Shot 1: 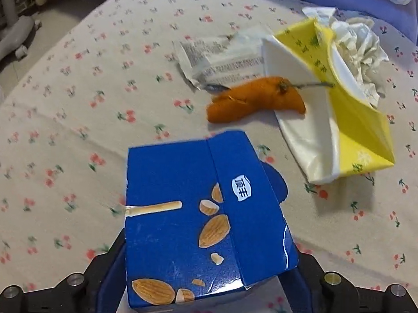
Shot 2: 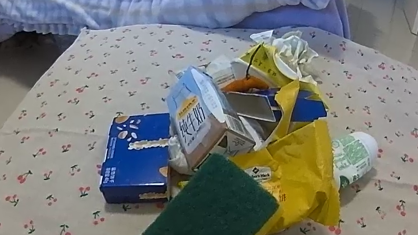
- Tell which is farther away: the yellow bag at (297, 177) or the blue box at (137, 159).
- the blue box
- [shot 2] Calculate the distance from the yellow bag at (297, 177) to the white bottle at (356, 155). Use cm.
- 10.0 cm
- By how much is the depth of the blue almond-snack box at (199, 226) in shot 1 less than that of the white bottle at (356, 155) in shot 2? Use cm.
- 15.9 cm
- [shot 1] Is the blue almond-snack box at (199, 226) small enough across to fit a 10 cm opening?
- yes
